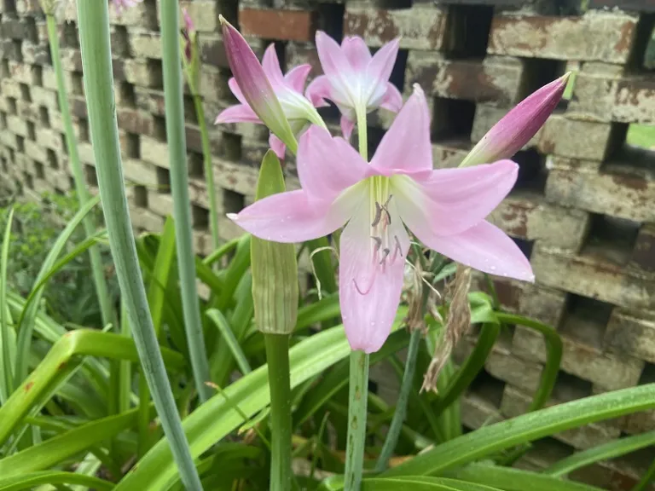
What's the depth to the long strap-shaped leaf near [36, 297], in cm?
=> 79.4 centimeters
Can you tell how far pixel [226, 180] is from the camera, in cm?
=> 113.2 centimeters
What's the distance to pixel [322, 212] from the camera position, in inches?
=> 18.1 inches
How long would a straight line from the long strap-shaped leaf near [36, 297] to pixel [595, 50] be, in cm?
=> 60.8 centimeters
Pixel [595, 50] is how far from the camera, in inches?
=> 29.4 inches
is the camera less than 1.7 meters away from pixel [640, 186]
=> yes
